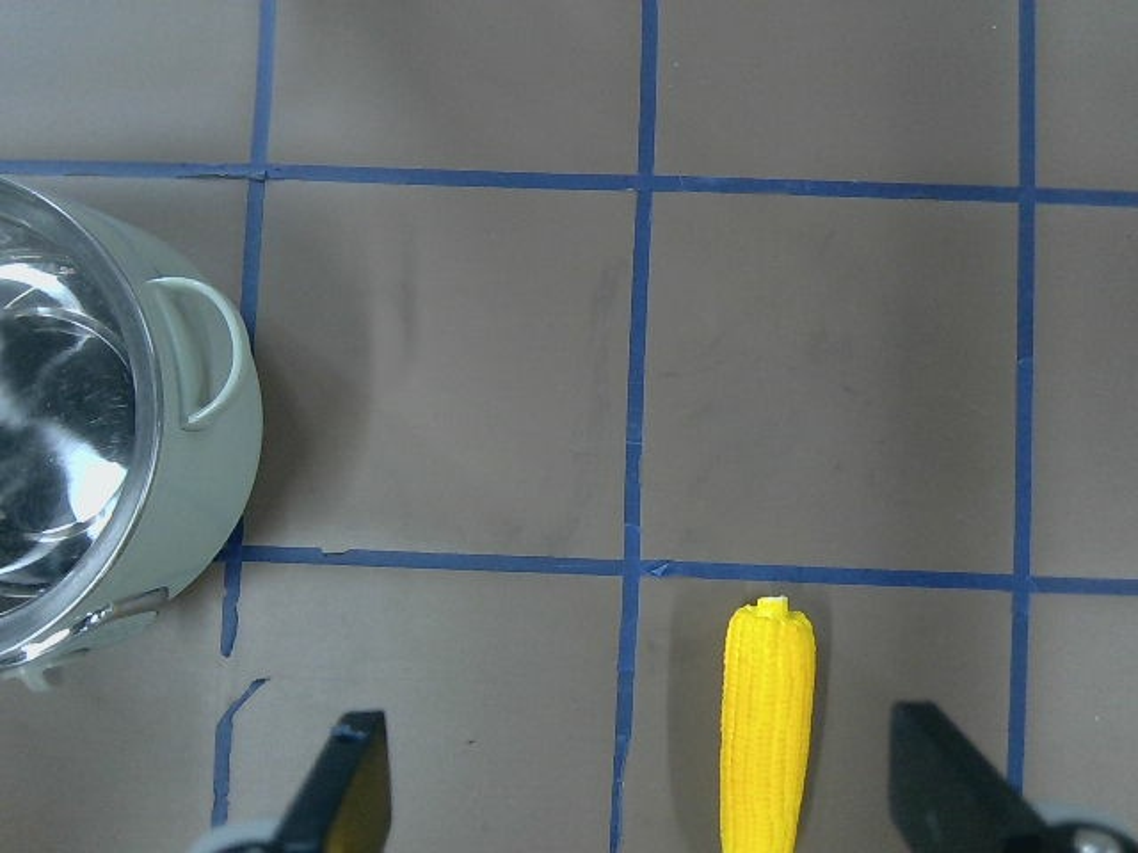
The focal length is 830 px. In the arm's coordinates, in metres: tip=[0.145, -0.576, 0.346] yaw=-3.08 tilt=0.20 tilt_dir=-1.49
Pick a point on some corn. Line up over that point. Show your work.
Corn: at (769, 658)
Where the gripper would land: (602, 578)
Gap right in the picture ≈ 0.091 m
Gap up in the picture ≈ -0.042 m
Picture right, in the arm's axes = (cos(yaw), sin(yaw)) = (cos(-3.08), sin(-3.08)) = (-0.998, -0.062)
Picture up, in the arm's axes = (-sin(yaw), cos(yaw)) = (0.062, -0.998)
Move = gap right · picture right + gap up · picture up = 0.091 · (-0.998, -0.062) + (-0.042) · (0.062, -0.998) = (-0.093, 0.036) m
Goal = tip + move = (0.145, -0.576) + (-0.093, 0.036) = (0.052, -0.540) m
Distance to move = √((-0.093)² + 0.036²) = 0.100 m
Lined up before the move (within 0.02 m)? 0.100 ≥ 0.02, so no
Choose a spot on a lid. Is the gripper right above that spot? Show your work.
Lid: at (73, 333)
Where the gripper would land: (602, 578)
Gap right in the picture ≈ -0.294 m
Gap up in the picture ≈ 0.145 m
Picture right, in the arm's axes = (cos(yaw), sin(yaw)) = (cos(-3.08), sin(-3.08)) = (-0.998, -0.062)
Picture up, in the arm's axes = (-sin(yaw), cos(yaw)) = (0.062, -0.998)
Move = gap right · picture right + gap up · picture up = -0.294 · (-0.998, -0.062) + 0.145 · (0.062, -0.998) = (0.302, -0.126) m
Goal = tip + move = (0.145, -0.576) + (0.302, -0.126) = (0.447, -0.702) m
Distance to move = √(0.302² + (-0.126)²) = 0.327 m
Lined up (within 0.02 m)? 0.327 ≥ 0.02, so no
